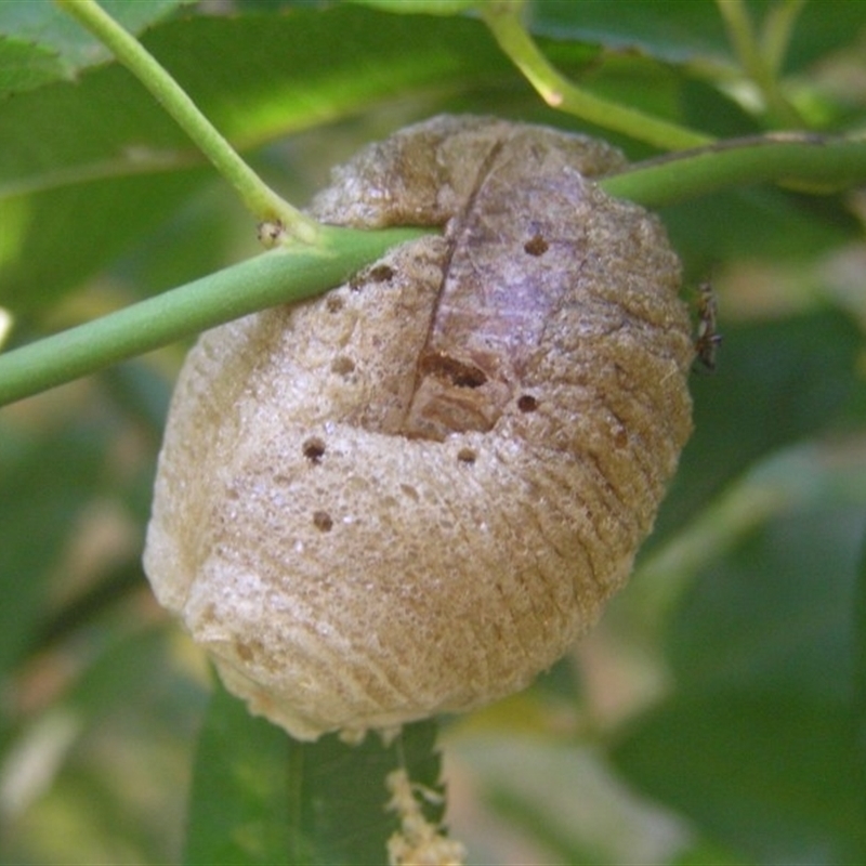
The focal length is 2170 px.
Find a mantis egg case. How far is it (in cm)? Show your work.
Position in the image: (431, 436)
Opposite edges: (253, 709), (617, 155)
Size in the image = sqrt((617 - 253)**2 + (709 - 155)**2) = 663 px
Actual size ~ 2.8 cm
Depth = focal length * actual size / size in the image = 2170 * 2.8 / 663 = 9.2 cm
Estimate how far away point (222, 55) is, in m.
0.11
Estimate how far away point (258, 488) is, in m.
0.09
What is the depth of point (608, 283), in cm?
9.2
